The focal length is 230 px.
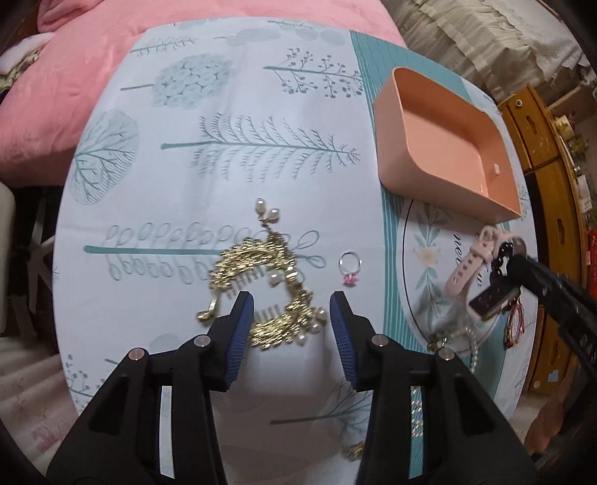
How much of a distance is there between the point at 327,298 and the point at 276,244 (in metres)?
0.052

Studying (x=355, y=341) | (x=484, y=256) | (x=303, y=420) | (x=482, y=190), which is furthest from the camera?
(x=482, y=190)

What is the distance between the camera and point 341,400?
14.2 centimetres

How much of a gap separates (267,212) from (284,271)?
0.042 metres

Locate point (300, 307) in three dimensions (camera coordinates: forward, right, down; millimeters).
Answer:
(151, 6, 49)

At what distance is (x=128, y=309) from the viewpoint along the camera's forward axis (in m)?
0.131

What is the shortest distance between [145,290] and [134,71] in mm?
245

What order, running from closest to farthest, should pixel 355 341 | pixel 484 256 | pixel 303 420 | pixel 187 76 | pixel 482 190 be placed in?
pixel 355 341
pixel 484 256
pixel 303 420
pixel 187 76
pixel 482 190

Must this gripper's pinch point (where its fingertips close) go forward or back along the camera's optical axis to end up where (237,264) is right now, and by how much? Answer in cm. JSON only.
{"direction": "forward", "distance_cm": 2.0}

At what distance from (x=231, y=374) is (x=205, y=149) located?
154 millimetres

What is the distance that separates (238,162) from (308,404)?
0.630ft

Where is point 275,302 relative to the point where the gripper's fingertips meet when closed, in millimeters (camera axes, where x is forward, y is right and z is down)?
(19, -11, 10)

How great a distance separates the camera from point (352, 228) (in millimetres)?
168

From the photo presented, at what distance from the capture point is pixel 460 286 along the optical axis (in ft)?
0.354

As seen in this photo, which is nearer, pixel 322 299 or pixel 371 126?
pixel 322 299

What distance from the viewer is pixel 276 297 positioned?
150 mm

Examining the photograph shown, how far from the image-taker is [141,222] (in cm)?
14.4

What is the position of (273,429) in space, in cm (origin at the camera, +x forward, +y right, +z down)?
(13.0, -1.5, 15.0)

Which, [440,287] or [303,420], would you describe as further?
[440,287]

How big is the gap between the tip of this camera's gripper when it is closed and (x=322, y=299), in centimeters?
3.4

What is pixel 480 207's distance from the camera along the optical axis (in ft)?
0.548

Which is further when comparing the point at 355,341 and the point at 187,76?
the point at 187,76

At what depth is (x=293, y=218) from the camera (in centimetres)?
16.2

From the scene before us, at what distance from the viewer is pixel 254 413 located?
131 millimetres

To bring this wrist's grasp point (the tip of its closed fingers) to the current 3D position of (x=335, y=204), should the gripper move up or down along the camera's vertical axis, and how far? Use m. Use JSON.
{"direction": "up", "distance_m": 0.058}

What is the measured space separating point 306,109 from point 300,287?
15.1 cm

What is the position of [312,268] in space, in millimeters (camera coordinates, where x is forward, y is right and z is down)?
(158, 14, 22)
